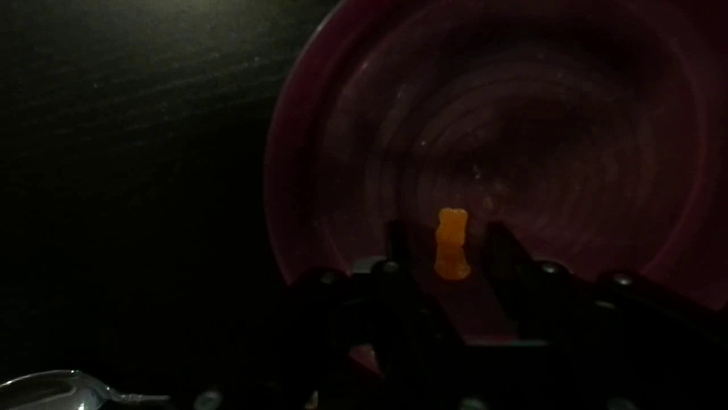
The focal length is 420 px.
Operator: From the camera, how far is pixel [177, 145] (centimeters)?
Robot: ~16.5 centimeters
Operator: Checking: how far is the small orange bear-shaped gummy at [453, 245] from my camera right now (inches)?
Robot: ~6.6 inches
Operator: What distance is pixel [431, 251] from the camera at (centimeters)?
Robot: ~17.8 centimeters
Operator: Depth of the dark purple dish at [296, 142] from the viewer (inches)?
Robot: ~6.0 inches
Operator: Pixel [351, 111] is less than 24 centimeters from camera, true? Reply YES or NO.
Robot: YES
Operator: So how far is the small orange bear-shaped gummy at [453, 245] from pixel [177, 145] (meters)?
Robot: ~0.117 meters
